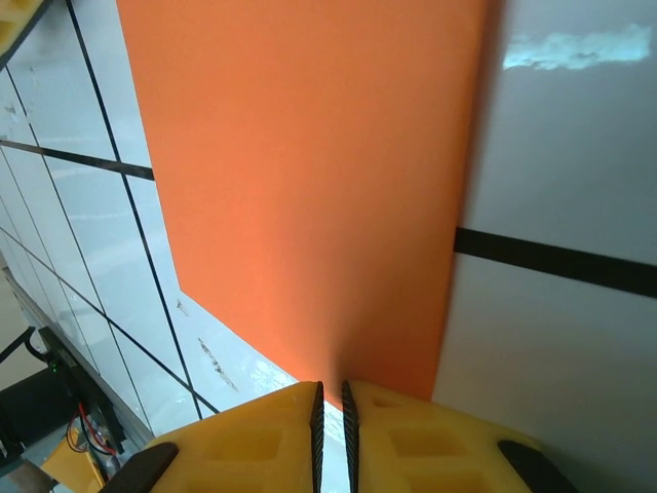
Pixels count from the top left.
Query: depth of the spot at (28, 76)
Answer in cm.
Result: Close to 16.8 centimetres.
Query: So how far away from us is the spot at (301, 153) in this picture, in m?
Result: Roughly 0.074 metres from the viewpoint.
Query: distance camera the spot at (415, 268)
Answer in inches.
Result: Close to 2.6 inches.
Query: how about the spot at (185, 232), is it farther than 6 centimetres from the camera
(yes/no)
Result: Yes.
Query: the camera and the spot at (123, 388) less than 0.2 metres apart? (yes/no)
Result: No.
